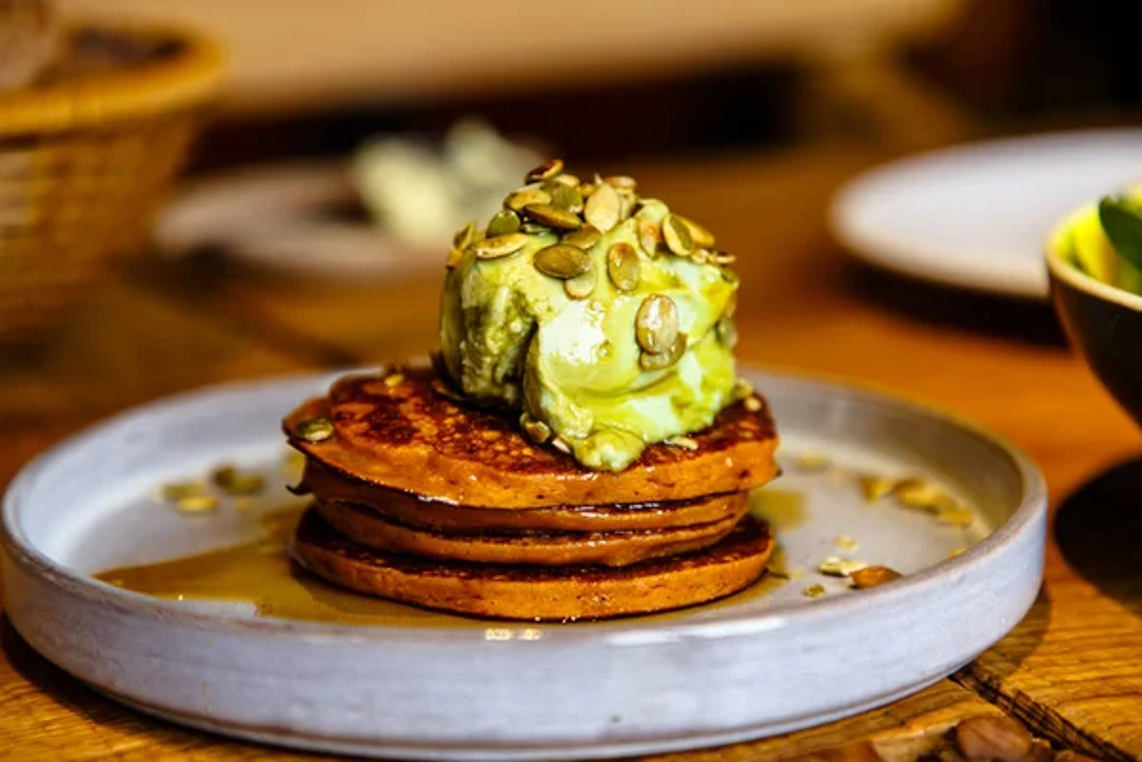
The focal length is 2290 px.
Input: So how far away from us is the stack of pancakes in this picture?
(1) 1301 millimeters
(2) 782 millimeters
(3) 470 millimeters
Output: (3) 470 millimeters
Input: Give an estimate of the overall length of the stack of pancakes.
(1) 172 millimeters
(2) 98 millimeters
Output: (2) 98 millimeters
Input: Please estimate the real-world length of the pancake @ (509,460), taking its longest visible dimension.
(1) 53 millimeters
(2) 104 millimeters
Output: (2) 104 millimeters
